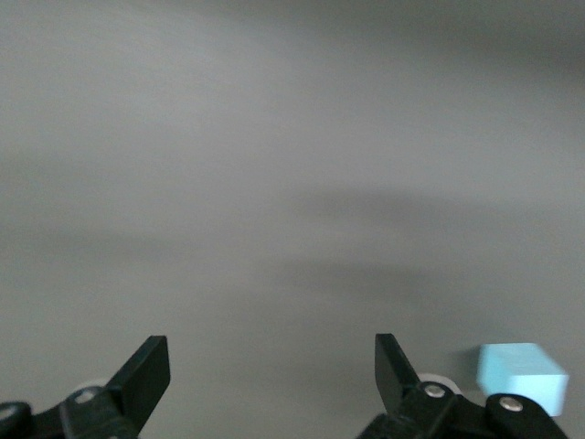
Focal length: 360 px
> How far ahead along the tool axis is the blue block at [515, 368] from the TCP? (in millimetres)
~221 mm
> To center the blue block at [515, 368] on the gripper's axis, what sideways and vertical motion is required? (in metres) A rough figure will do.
right 0.26 m; down 0.12 m
